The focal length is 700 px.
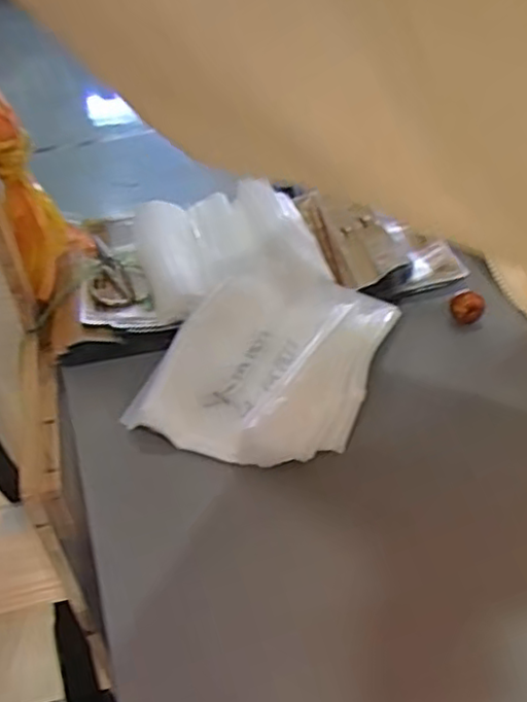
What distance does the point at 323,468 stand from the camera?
2.106 feet

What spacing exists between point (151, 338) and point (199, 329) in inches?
2.29

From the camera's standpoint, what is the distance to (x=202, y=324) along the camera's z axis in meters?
0.795

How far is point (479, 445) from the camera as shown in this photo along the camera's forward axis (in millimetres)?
667

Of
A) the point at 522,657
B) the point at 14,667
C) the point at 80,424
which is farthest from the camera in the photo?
the point at 14,667

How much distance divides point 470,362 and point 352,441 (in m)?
0.188

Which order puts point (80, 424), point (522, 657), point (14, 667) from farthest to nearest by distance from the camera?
1. point (14, 667)
2. point (80, 424)
3. point (522, 657)

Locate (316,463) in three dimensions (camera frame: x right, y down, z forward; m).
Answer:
(0.050, 0.106, 0.646)

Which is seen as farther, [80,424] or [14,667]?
[14,667]

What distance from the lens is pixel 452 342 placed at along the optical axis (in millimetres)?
795

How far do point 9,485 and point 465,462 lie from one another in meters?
0.671

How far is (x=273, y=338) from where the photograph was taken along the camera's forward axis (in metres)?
0.794

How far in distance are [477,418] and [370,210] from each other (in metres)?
0.375

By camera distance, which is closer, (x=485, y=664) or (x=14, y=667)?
(x=485, y=664)

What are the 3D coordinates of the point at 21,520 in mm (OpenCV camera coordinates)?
(-365, 257, 1050)

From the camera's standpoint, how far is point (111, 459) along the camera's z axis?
704 mm

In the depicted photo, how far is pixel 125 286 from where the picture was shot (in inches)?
34.46

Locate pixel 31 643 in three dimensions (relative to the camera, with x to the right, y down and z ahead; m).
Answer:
(-0.320, 0.405, 0.949)

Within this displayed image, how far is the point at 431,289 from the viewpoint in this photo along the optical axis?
0.858m

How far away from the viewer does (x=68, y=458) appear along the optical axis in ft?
2.333

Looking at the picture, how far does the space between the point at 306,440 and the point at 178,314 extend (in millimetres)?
246

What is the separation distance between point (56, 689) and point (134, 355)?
0.498 m
